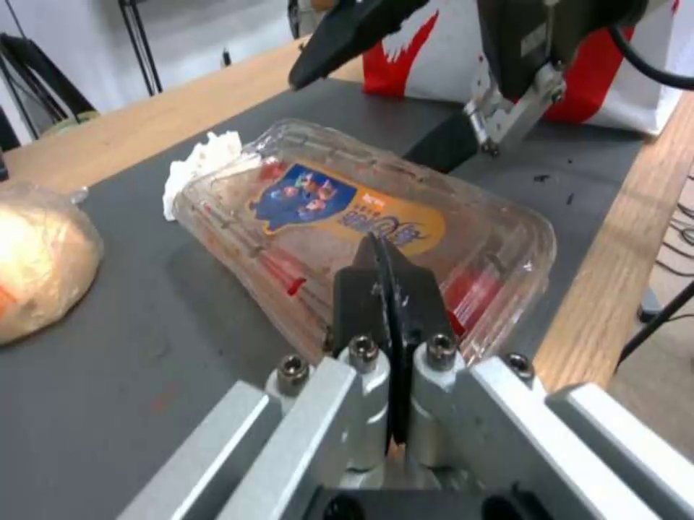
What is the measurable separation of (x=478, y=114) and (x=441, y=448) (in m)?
0.15

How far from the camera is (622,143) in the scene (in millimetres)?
260

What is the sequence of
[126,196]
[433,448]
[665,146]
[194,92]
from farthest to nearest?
[194,92]
[126,196]
[665,146]
[433,448]

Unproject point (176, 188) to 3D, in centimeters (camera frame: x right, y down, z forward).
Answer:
(-12.5, -4.0, 25.6)

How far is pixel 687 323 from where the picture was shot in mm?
1060

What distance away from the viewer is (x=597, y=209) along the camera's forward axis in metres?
0.21

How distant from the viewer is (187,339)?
0.19 meters

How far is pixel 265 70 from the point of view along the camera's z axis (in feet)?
1.91

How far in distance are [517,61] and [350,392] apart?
0.14m

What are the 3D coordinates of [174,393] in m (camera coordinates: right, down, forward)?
(-0.081, 0.046, 0.164)

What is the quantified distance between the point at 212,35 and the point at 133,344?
307.4cm

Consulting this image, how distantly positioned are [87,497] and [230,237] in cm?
10.2

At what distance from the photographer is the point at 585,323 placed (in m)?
0.16

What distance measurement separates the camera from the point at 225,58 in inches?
115.04

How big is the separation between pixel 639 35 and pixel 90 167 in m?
0.51

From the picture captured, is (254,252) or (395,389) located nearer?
(395,389)

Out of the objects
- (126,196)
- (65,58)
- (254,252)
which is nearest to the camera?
(254,252)

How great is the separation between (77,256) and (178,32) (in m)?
2.89

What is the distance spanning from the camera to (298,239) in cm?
17.4

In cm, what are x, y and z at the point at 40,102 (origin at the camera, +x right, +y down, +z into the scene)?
(-159.3, -62.5, 181.2)

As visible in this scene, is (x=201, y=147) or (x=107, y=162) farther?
(x=107, y=162)

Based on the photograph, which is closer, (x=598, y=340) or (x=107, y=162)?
(x=598, y=340)

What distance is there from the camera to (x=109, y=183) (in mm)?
342
